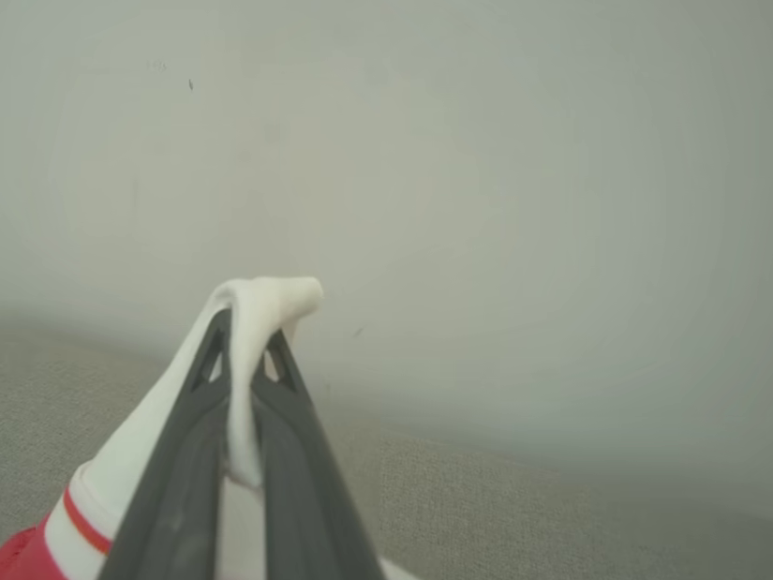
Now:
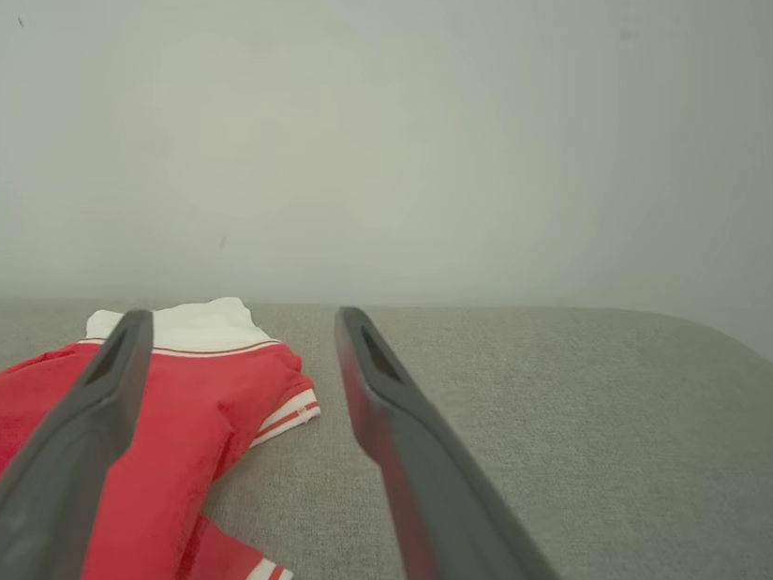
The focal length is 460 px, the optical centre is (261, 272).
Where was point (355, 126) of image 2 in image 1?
[444, 236]
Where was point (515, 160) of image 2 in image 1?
[615, 304]
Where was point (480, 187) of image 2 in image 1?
[568, 323]
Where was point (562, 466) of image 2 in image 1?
out of view
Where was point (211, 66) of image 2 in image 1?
[301, 149]
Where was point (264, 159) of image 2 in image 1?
[338, 249]
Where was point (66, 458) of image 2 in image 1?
on the gripper
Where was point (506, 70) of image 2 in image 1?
[627, 212]
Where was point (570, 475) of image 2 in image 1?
out of view
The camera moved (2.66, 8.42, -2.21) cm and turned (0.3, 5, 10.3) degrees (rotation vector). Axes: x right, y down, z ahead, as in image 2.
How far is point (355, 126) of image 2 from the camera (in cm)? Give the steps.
Match in image 1: (444, 236)
Lens distortion: small
Corrected for the turn = (444, 236) rotated by (-0.3, -5, -10.3) degrees = (390, 212)
Parallax in y = 212 − 126 = 86 px
Pixels from centre = 212 − 272 = -60 px
Depth = (focal length × move down − pixels from centre × move ahead) ÷ parallax = (460 × 8.42 − (-60) × (-2.21)) ÷ 86 = (3873.2 − 132.6) ÷ 86 = 3740.6 ÷ 86 = 43.5 cm
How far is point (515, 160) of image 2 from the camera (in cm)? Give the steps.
Match in image 1: (615, 304)
Lens distortion: small
Corrected for the turn = (615, 304) rotated by (-0.3, -5, -10.3) degrees = (555, 248)
Parallax in y = 248 − 160 = 88 px
Pixels from centre = 248 − 272 = -24 px
Depth = (focal length × move down − pixels from centre × move ahead) ÷ parallax = (460 × 8.42 − (-24) × (-2.21)) ÷ 88 = (3873.2 − 53.04) ÷ 88 = 3820.16 ÷ 88 = 43.4 cm
